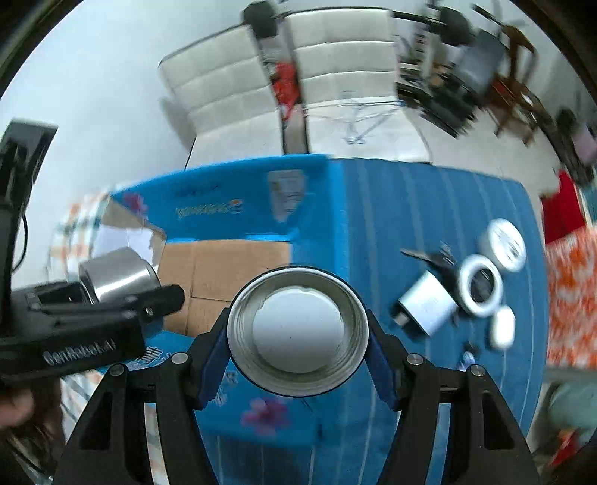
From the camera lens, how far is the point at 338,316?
101 millimetres

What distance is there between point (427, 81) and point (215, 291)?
1962mm

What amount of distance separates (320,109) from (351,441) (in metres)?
0.973

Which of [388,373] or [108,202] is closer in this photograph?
[388,373]

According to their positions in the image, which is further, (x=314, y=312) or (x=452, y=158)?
(x=452, y=158)

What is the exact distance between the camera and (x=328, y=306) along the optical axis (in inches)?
4.03

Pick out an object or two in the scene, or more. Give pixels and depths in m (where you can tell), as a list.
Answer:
- round white container (504, 244)
- blue striped cloth (410, 209): 0.278 m
- small white case (502, 328)
- white charger block (427, 308): 0.215 m
- white ring (480, 285)
- gold-sided round tin (297, 328): 0.101 m

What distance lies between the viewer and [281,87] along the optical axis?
3.918 ft

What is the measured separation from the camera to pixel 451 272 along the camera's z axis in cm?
24.1

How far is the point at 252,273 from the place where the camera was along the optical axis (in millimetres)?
288

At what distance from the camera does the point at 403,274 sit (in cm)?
25.7

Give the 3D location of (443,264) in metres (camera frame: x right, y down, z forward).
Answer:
(0.186, 0.015, 0.247)

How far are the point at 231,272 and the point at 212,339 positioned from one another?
21.5cm

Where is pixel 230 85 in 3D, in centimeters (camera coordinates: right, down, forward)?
(-25.7, -65.1, 69.1)

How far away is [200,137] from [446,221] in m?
0.999

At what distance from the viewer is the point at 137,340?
0.100 metres

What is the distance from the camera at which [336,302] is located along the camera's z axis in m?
0.103

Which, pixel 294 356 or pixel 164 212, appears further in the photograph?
pixel 164 212
